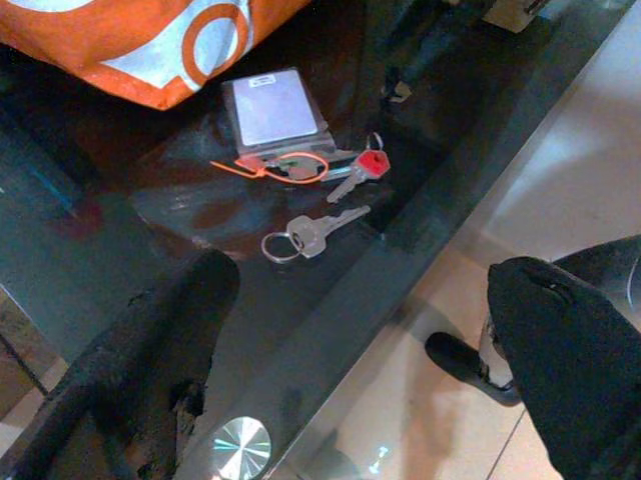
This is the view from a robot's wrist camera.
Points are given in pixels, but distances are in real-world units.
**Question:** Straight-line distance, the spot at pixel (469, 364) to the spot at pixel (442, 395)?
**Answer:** Approximately 3.0 inches

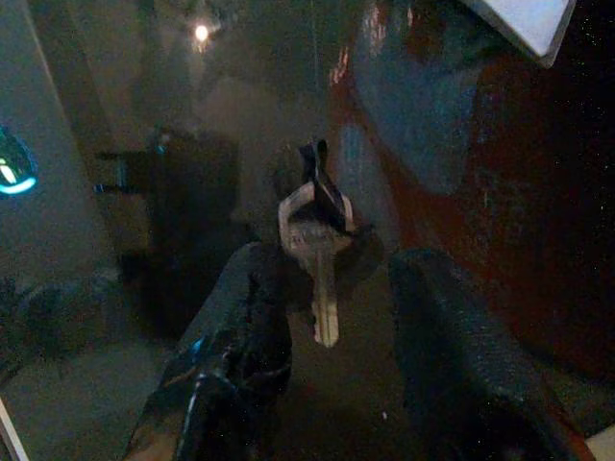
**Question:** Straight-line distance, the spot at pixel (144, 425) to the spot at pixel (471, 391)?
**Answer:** Approximately 1.9 inches

